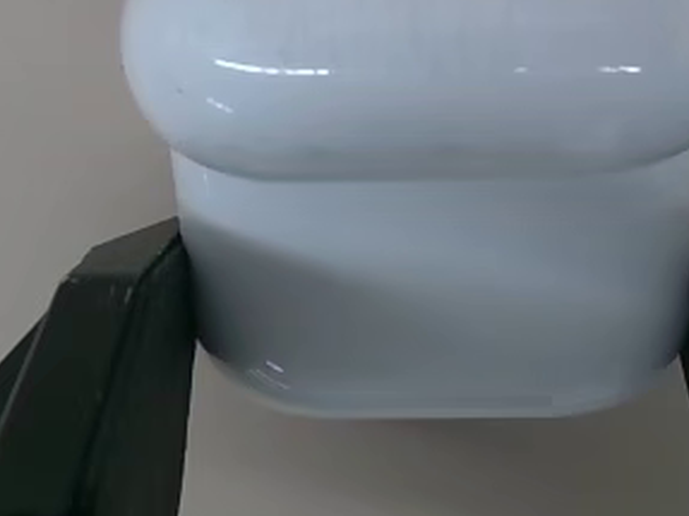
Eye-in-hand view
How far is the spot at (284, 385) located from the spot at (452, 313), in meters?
Best guess: 0.017 m.
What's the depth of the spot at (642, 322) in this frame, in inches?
Its depth is about 3.4 in.
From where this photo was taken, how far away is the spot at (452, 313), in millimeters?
It's about 88 mm away.
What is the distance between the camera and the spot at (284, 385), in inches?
The depth is 3.6 in.
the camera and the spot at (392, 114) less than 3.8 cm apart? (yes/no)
No.
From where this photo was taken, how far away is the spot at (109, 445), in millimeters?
Maybe 66 mm.
